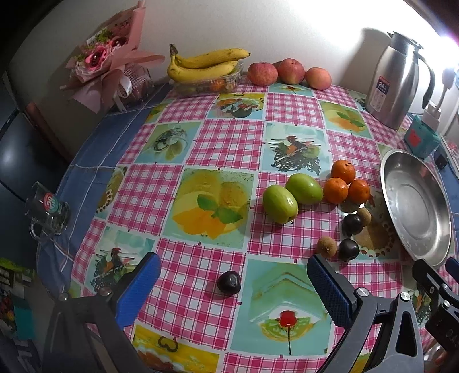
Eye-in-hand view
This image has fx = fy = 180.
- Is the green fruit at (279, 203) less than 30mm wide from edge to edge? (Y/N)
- N
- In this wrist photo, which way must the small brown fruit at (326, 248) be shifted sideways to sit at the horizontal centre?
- left
